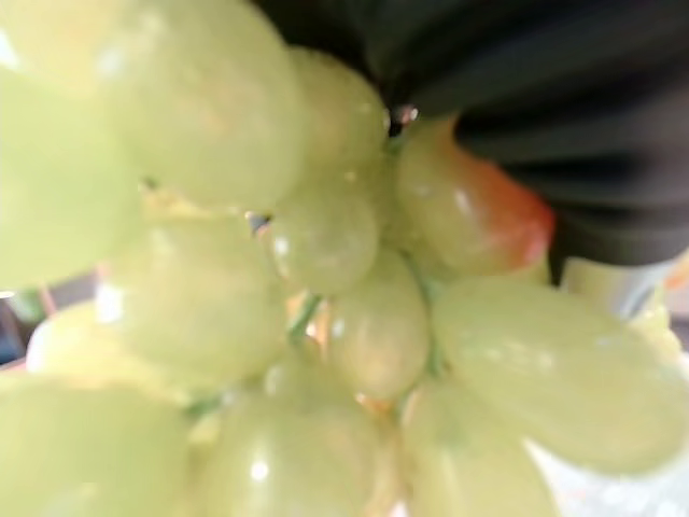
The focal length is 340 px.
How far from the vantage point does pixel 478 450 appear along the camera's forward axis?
8.0 cm

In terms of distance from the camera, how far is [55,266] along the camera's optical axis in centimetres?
6.0

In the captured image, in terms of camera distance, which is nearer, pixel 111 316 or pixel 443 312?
pixel 111 316

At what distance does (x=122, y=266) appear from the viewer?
65 mm

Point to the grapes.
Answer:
[377,334]

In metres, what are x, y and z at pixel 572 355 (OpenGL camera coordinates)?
(0.044, -0.015, -0.067)

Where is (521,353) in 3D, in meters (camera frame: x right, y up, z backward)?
(0.035, -0.015, -0.070)

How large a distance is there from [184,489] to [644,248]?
0.11m

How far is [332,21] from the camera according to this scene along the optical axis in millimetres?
60

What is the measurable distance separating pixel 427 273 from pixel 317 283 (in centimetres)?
3.0

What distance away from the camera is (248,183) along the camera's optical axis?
0.226ft

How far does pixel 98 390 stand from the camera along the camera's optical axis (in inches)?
2.81

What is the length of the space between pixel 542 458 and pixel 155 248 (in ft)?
0.36

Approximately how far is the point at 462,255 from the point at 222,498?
0.248ft

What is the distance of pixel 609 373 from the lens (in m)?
0.07

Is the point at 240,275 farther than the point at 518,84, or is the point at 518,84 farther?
the point at 240,275

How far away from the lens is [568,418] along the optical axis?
67 millimetres
